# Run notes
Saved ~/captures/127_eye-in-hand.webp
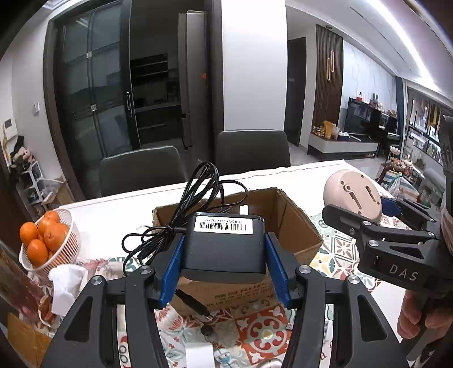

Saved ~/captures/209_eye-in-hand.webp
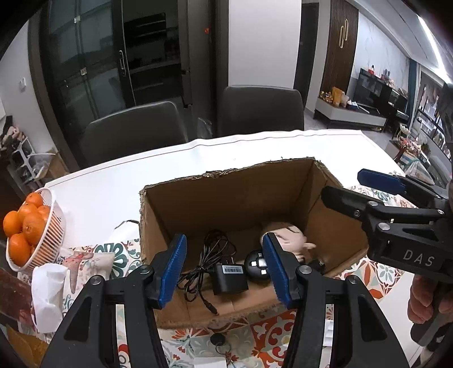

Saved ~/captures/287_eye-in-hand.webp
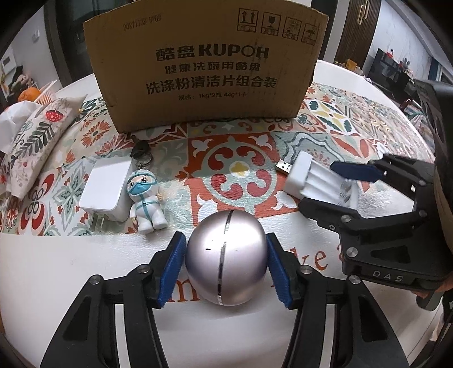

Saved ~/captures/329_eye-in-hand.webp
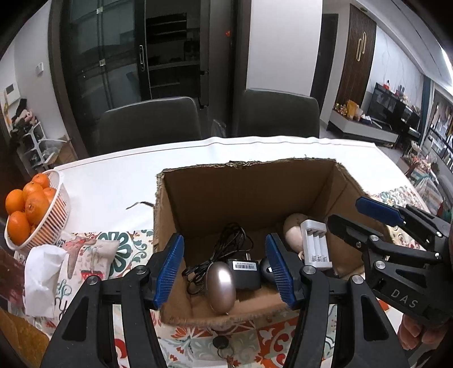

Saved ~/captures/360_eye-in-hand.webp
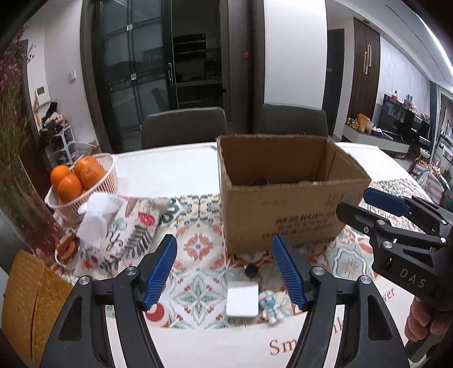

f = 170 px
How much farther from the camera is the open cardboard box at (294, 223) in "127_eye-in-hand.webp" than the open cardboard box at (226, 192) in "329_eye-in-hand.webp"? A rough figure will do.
8 centimeters
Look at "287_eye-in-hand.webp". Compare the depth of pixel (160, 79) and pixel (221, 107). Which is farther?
Pixel (221, 107)
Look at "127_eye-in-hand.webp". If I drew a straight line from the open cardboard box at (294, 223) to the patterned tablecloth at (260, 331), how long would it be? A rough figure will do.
21 centimeters
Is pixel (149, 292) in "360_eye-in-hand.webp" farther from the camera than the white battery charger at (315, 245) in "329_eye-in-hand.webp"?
No
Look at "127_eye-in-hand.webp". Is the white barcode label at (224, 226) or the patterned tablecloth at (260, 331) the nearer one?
The white barcode label
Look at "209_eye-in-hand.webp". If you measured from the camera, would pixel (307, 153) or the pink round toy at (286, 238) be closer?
The pink round toy at (286, 238)
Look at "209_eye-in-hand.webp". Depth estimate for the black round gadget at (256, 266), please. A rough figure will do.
24 centimeters
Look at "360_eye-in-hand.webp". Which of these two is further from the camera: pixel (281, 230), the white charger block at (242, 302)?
Pixel (281, 230)
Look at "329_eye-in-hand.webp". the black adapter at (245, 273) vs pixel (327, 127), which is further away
Pixel (327, 127)
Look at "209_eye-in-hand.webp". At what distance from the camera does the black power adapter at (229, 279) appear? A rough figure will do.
21 centimeters
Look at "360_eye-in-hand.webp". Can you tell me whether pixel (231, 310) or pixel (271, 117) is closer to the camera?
Pixel (231, 310)
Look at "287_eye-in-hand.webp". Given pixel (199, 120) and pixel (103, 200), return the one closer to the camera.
Pixel (103, 200)
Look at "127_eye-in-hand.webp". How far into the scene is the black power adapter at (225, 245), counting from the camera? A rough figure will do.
10 centimeters
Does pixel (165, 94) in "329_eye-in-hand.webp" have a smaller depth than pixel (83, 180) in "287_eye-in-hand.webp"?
No
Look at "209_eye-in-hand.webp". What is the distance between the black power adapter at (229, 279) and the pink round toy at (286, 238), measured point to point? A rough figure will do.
10 centimeters
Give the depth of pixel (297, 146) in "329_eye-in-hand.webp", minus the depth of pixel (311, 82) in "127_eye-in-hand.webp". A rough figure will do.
-161 centimeters
